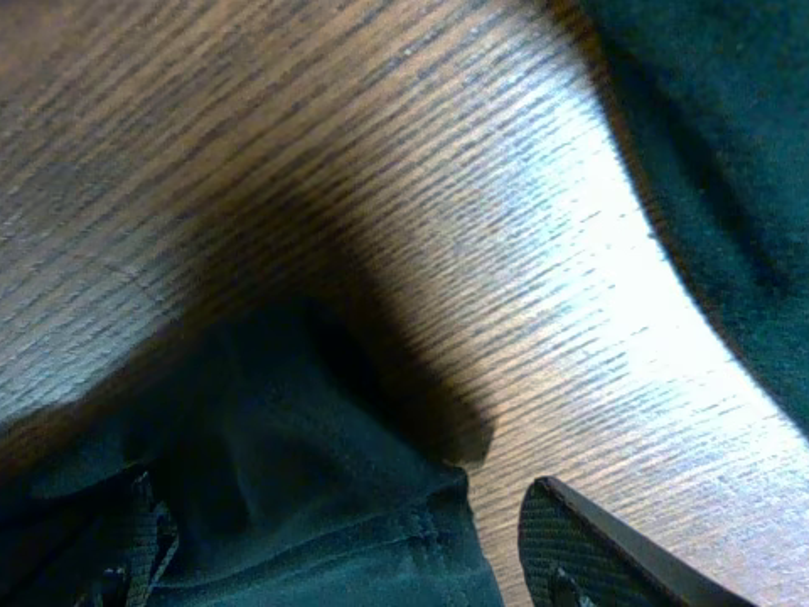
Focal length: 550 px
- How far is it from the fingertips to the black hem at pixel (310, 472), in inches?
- 0.3 inches away.
